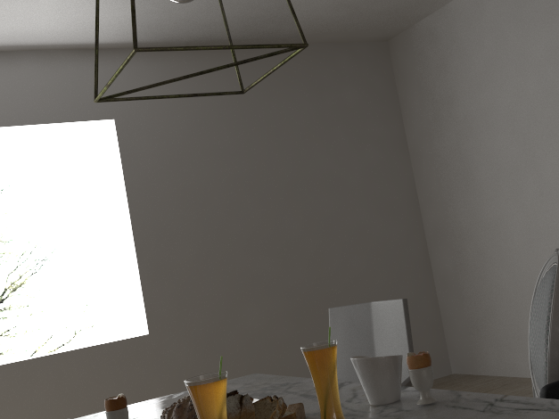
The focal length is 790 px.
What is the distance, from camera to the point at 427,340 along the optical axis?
534 cm

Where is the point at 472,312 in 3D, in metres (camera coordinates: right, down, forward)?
(1.26, 0.67, 5.09)

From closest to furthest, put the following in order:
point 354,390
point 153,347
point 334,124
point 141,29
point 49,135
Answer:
point 141,29, point 354,390, point 153,347, point 49,135, point 334,124

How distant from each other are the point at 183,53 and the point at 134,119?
54 centimetres

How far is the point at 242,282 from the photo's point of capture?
4.87 meters

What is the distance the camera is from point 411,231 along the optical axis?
542 centimetres

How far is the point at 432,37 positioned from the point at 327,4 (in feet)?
2.93

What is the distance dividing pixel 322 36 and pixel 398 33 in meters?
0.59

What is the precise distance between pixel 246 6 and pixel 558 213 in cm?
337

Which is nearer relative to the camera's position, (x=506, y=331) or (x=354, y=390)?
(x=354, y=390)

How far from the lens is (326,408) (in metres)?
1.45

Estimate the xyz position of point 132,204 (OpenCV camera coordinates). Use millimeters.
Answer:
(-846, -30, 4658)

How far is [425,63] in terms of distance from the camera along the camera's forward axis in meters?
5.20

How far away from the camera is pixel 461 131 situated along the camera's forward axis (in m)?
4.96

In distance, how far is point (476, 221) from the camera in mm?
4938

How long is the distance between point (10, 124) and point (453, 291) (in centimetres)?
294

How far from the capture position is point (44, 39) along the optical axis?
14.5 feet

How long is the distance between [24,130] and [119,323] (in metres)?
1.28

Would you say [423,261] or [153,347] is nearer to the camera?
[153,347]

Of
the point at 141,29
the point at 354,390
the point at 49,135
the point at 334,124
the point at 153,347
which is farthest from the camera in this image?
the point at 334,124

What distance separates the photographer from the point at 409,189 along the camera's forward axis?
215 inches

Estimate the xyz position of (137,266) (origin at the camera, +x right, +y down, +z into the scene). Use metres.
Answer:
(-0.81, 0.32, 4.62)

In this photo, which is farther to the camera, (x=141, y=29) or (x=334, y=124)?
(x=334, y=124)
